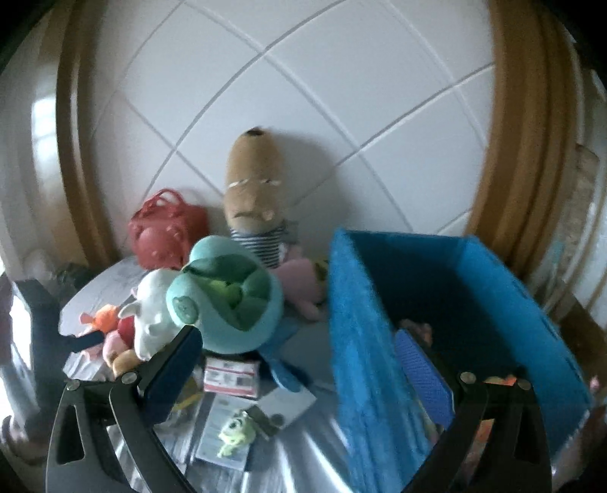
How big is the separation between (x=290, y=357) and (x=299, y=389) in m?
0.12

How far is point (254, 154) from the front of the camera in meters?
0.54

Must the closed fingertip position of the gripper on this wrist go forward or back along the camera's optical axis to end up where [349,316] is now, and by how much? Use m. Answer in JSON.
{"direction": "forward", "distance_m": 0.213}

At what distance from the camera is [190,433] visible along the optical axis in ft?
1.14

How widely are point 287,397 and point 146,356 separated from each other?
0.30m

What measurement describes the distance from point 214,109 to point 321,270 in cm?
59.2

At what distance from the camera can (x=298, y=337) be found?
59.5cm

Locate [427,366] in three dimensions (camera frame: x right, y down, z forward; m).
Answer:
(0.052, 0.044, 0.077)

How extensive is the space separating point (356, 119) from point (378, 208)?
0.963 ft

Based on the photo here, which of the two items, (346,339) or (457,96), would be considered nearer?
(346,339)

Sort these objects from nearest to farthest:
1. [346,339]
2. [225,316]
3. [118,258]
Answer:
[346,339]
[225,316]
[118,258]

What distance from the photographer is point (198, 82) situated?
518 mm

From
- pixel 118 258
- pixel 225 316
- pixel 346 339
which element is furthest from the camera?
pixel 118 258

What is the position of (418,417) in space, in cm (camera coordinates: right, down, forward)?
(11.3, 15.1, 16.4)

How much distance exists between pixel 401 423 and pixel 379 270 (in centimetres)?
39.3

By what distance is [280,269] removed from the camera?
65.6cm

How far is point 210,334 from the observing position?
0.39m

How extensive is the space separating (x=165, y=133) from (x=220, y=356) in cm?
70.5

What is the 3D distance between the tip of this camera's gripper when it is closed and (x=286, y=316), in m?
0.54

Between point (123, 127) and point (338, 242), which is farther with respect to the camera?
point (123, 127)

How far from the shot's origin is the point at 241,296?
1.782 feet

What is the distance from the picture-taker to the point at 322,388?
0.47m

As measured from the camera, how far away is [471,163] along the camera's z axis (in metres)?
0.59

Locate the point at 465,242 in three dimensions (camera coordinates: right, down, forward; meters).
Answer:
(0.444, -0.044, 0.512)

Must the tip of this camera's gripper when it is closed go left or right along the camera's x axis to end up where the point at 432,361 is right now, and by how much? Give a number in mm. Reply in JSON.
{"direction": "right", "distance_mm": 52}

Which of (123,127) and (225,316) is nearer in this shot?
(225,316)

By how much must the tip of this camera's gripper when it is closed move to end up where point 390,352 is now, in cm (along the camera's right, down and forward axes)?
(10.1, 6.9, 10.5)
